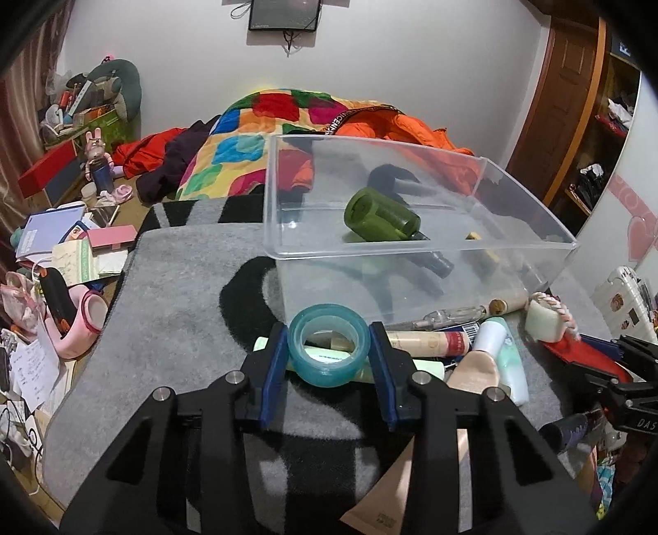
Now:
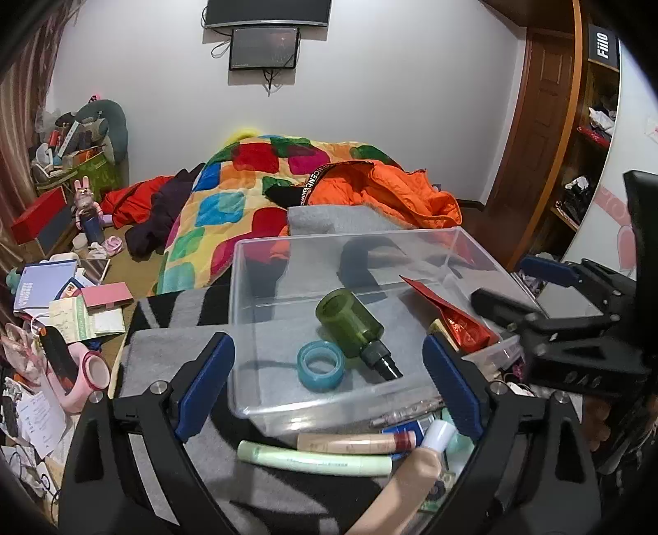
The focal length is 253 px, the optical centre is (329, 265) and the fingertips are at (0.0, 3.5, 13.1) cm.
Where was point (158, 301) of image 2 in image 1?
[172, 207]
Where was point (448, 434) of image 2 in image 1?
[499, 338]
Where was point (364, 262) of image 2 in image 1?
[391, 187]
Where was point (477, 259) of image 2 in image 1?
[506, 188]
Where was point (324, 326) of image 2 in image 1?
[354, 231]
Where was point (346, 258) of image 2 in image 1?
[373, 181]
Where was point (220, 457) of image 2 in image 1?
[228, 362]
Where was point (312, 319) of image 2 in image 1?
[340, 227]
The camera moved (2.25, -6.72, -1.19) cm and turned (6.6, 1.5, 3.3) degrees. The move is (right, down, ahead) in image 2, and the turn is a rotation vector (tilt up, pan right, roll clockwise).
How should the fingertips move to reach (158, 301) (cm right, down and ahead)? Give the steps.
Match in image 1: (172, 207)
Lens distortion: too large to triangulate
Estimated depth ≈ 23.9 cm
Right of the camera ≈ -19.6 cm
Down from the camera ≈ 4.1 cm
Offset = (right, down, depth) − fingertips = (-19.6, 4.1, 23.9) − (0.0, 3.5, 13.1) = (-19.6, 0.6, 10.8) cm
Would the fingertips close on that exact spot? no
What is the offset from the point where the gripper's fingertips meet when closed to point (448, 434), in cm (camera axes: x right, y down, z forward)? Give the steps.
Match in image 1: (499, 338)
Lens distortion: too large to triangulate
Estimated depth ≈ 13.7 cm
Right of the camera ≈ 8.5 cm
Down from the camera ≈ 12.1 cm
Offset = (right, down, depth) − fingertips = (8.5, 12.1, 13.7) − (0.0, 3.5, 13.1) = (8.5, 8.6, 0.6) cm
Would the fingertips close on that exact spot? no
